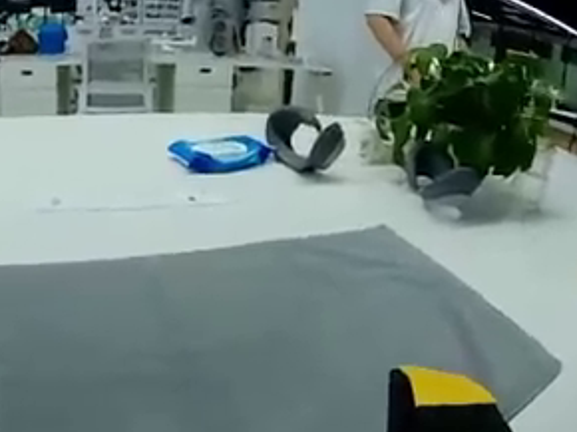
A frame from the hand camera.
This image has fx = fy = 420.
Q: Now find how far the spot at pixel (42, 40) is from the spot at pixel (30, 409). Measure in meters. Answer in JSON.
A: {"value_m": 3.515}
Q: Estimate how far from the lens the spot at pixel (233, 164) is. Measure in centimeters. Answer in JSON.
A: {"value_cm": 74.3}
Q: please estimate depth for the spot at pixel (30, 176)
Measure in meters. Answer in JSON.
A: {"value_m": 0.607}
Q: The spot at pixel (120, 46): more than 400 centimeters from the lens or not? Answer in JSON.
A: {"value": false}
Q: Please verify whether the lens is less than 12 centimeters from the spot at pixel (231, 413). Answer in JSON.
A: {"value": false}
